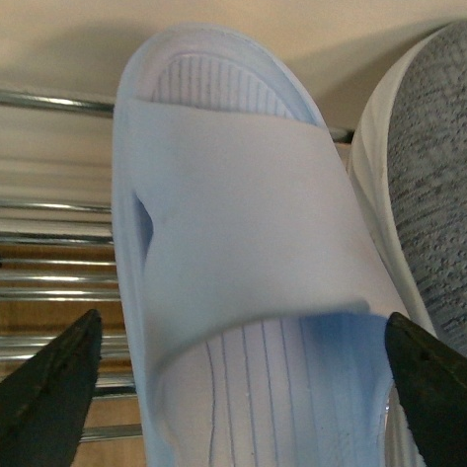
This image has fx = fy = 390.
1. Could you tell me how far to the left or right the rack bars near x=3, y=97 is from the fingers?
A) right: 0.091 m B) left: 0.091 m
B
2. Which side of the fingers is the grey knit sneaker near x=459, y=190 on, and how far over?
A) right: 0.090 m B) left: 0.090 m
A
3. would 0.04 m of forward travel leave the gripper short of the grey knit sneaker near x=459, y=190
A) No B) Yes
B
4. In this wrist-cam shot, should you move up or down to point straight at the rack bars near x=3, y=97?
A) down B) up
B
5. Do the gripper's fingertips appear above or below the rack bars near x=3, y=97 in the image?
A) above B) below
B
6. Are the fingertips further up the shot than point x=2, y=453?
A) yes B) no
A
